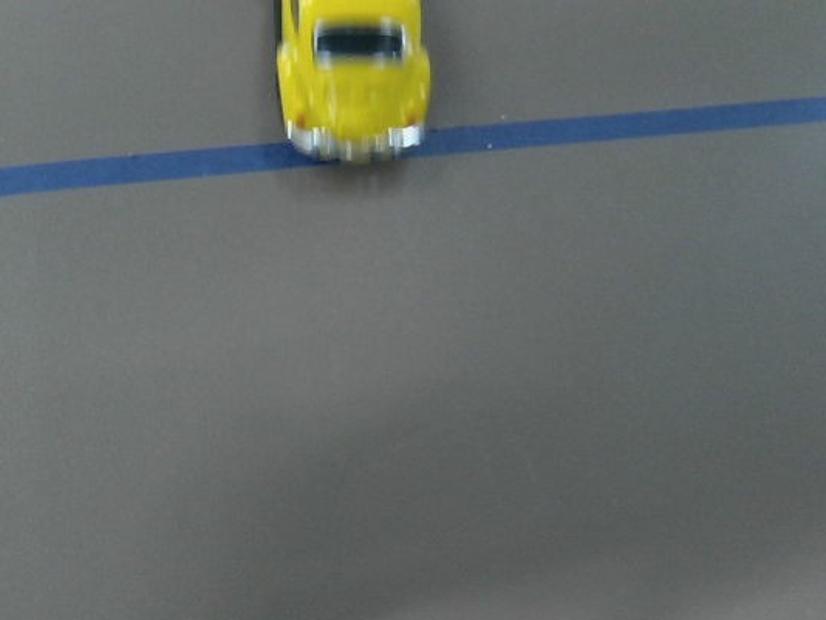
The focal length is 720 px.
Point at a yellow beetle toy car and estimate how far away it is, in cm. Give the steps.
Location: (351, 70)
Endpoints: (277, 81), (430, 81)
Span in the image = 430 - 277 = 153 px
True span: about 4.7 cm
Depth = focal length * true span / span in the image = 720 * 4.7 / 153 = 22.1 cm
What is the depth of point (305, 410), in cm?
20.1
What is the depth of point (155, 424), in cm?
19.7
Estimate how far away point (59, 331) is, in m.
0.204
